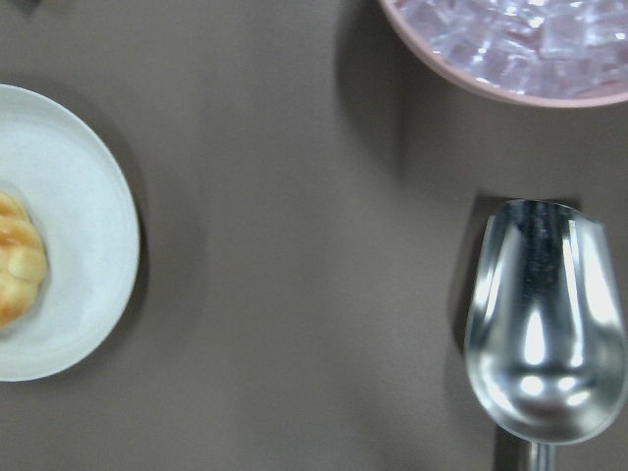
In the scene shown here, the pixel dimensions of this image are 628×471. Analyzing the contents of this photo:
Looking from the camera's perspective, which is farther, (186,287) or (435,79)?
(186,287)

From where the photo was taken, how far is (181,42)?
306mm

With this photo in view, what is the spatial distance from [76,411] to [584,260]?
1.200 feet

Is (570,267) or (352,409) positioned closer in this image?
(570,267)

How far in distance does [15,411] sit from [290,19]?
0.347 meters

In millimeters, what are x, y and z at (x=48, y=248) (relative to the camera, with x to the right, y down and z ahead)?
(-191, 11, 325)

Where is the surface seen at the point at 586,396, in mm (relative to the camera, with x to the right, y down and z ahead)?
(163, 98, 271)

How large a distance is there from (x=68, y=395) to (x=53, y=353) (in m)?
0.035

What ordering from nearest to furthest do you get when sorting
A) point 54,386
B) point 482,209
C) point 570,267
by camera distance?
1. point 570,267
2. point 482,209
3. point 54,386

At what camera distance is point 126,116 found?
0.313 meters

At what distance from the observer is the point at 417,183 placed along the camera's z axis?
304 millimetres

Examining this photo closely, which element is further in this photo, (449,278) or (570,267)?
(449,278)

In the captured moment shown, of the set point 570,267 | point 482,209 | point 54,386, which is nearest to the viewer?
point 570,267

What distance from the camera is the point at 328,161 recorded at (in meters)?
0.307

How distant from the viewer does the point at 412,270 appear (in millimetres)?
309

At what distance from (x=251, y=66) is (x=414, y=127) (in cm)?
11.6

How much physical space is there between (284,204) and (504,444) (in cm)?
22.6

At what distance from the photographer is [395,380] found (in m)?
0.317

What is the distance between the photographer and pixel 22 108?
31.3 centimetres

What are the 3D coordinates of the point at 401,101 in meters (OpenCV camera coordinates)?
(0.057, -0.088, 0.300)

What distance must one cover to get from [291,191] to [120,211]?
0.121 metres

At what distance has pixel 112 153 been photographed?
1.037 ft

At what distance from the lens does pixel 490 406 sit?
0.902 feet
